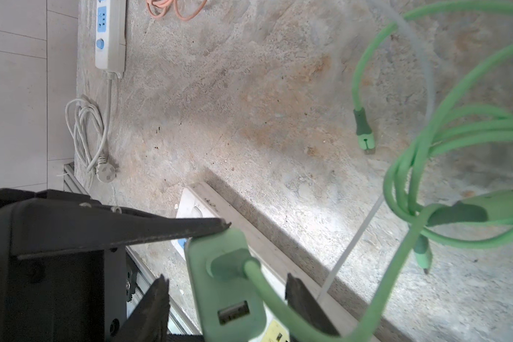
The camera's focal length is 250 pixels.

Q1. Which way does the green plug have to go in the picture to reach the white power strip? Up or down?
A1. down

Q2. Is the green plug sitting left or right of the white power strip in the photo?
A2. right

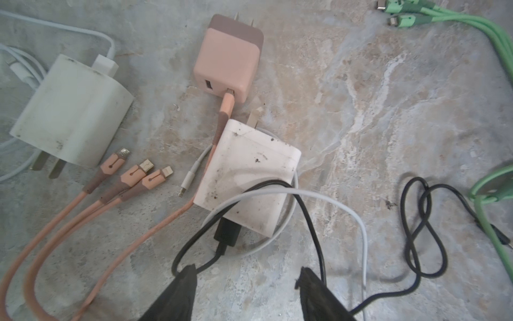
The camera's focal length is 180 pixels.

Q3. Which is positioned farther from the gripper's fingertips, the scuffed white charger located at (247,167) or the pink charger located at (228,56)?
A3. the pink charger

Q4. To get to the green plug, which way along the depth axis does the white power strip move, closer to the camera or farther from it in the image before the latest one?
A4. closer

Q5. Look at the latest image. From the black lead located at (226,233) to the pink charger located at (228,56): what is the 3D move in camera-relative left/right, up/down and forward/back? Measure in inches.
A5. 0.0 inches right, then 4.5 inches up, then 0.3 inches forward

